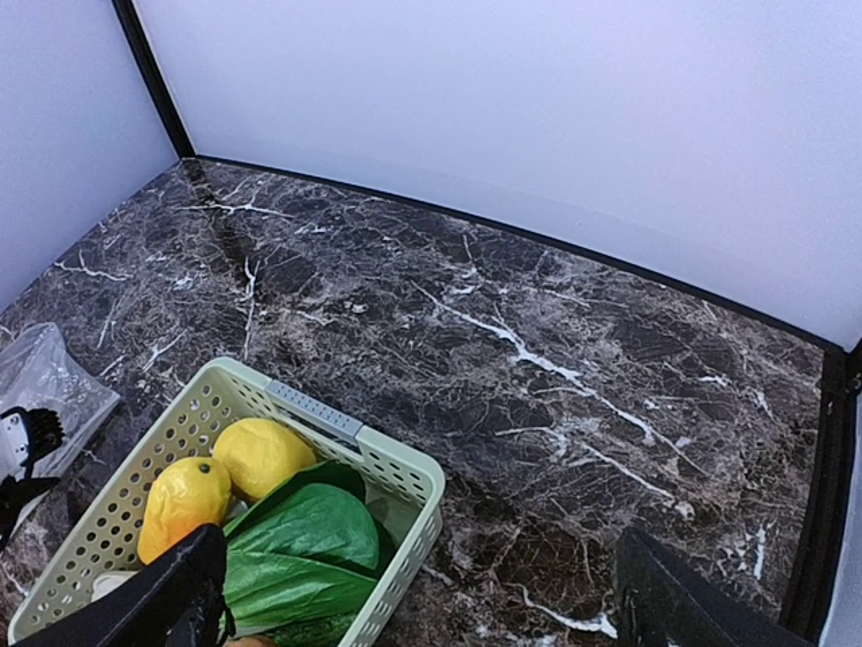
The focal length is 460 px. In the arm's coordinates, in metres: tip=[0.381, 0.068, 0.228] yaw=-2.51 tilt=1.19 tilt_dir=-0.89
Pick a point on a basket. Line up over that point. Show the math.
Basket: at (406, 479)
Where the gripper would land: (466, 629)
Error right in the image ~ -0.030 m
Error up in the image ~ 0.090 m
Image right, in the arm's axes = (cos(yaw), sin(yaw)) = (cos(-2.51), sin(-2.51)) = (-0.807, -0.590)
Image up, in the arm's axes = (-sin(yaw), cos(yaw)) = (0.590, -0.807)
Move = error right * image right + error up * image up = -0.030 * (-0.807, -0.590) + 0.090 * (0.590, -0.807) = (0.077, -0.055) m
New position = tip + move = (0.381, 0.068) + (0.077, -0.055) = (0.458, 0.013) m
Length of the move = sqrt(0.077**2 + (-0.055)**2) = 0.095 m
Lined up before the move (within 0.02 m)? 0.095 >= 0.02, so no
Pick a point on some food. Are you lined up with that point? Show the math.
Food: at (190, 495)
Where the gripper would land: (466, 629)
Error right in the image ~ -0.167 m
Error up in the image ~ 0.068 m
Image right, in the arm's axes = (cos(yaw), sin(yaw)) = (cos(-2.51), sin(-2.51)) = (-0.807, -0.590)
Image up, in the arm's axes = (-sin(yaw), cos(yaw)) = (0.590, -0.807)
Move = error right * image right + error up * image up = -0.167 * (-0.807, -0.590) + 0.068 * (0.590, -0.807) = (0.175, 0.044) m
New position = tip + move = (0.381, 0.068) + (0.175, 0.044) = (0.556, 0.112) m
Length of the move = sqrt(0.175**2 + 0.044**2) = 0.180 m
Lined up (within 0.02 m)? 0.180 >= 0.02, so no
